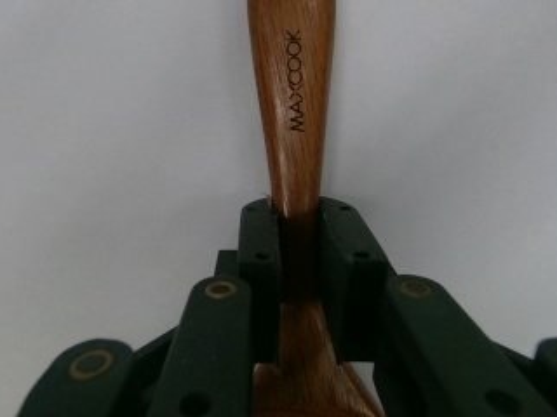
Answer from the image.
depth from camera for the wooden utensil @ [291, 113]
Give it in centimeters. Its depth is about 8.9 cm.
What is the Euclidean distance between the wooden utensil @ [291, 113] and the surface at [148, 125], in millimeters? I'd say 47 mm.
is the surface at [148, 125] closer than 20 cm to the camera Yes.
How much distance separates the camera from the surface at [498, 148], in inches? 4.5 in.
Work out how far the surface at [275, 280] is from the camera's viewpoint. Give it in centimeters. 7.7 cm.
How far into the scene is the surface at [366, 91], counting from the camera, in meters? The surface at [366, 91] sits about 0.112 m away.
